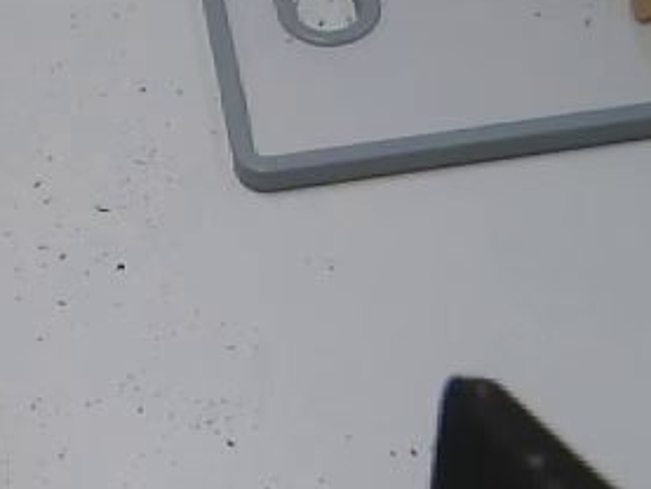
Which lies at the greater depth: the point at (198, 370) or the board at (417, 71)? the board at (417, 71)
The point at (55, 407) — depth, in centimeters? around 35.9 centimeters
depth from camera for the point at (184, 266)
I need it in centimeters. around 38.9 centimeters
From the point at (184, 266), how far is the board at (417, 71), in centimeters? around 11.7 centimeters
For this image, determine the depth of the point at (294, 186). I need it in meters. around 0.408 meters
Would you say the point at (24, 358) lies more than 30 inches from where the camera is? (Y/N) N
